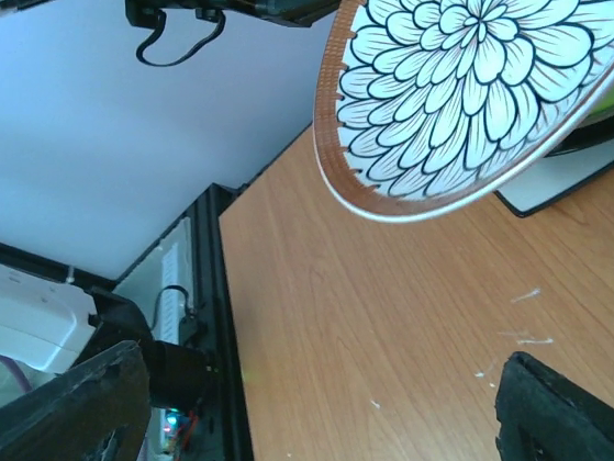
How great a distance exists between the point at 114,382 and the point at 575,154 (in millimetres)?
285

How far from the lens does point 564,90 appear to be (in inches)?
5.86

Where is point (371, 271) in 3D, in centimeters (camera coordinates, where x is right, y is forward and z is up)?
(5.7, 37.7, -3.6)

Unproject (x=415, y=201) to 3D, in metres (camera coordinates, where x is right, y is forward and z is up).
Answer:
(0.046, 0.181, 0.012)

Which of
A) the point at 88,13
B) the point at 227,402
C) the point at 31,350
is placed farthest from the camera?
the point at 88,13

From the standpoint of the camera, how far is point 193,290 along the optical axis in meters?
0.56

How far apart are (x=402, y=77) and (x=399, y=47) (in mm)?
21

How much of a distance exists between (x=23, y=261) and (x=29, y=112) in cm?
26.4

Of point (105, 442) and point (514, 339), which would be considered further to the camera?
point (514, 339)

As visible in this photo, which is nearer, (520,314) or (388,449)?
(520,314)

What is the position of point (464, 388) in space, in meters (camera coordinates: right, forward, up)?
(0.103, 0.281, -0.104)

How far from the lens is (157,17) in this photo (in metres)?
0.33

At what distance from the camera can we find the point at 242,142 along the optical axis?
2.081 ft

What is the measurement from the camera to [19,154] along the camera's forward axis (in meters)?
0.58

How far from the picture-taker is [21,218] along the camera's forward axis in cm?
65.2

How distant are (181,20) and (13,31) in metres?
0.18

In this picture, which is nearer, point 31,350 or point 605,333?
point 605,333

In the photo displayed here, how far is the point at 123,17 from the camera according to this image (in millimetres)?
488

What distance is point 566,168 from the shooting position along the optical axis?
26.4cm

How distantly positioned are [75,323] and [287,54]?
40.1cm

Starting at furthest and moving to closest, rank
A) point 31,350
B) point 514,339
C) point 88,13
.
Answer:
point 88,13
point 31,350
point 514,339

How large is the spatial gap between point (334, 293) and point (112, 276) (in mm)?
527

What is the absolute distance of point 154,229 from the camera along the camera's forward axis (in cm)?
71.8
